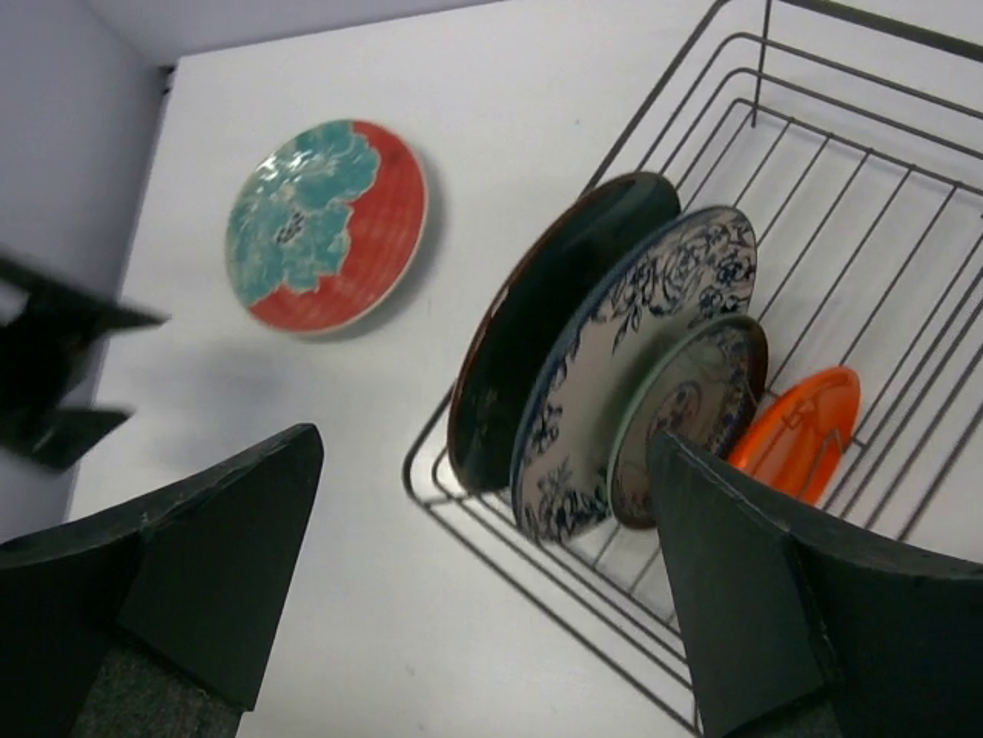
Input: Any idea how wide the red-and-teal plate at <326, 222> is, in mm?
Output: 210 millimetres
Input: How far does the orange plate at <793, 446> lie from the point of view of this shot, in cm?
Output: 32.2 centimetres
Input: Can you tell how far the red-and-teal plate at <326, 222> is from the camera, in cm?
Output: 57.2 centimetres
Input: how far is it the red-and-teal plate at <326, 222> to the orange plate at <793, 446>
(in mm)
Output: 447 millimetres
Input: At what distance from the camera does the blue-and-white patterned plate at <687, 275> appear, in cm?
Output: 34.5 centimetres
